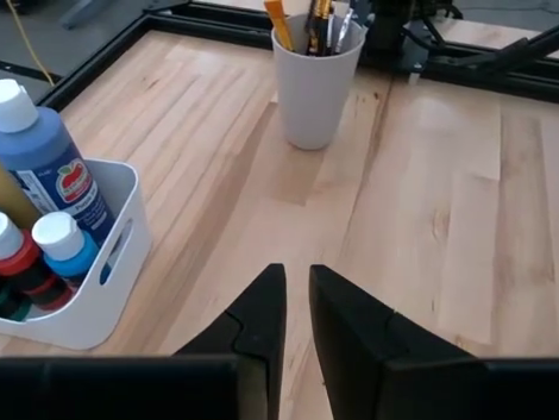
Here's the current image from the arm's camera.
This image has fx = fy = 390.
need to line the fingers up with the big blue bottle at (29,140), which way, left or right?
Answer: Left
left/right + up/down from the gripper axis to the cup at (314,77)
Answer: Right 3.5 cm, then up 5.5 cm
In the wrist image, what vertical offset does the big blue bottle at (29,140) have from the end effector's pointing axis?
Answer: Up 1.8 cm
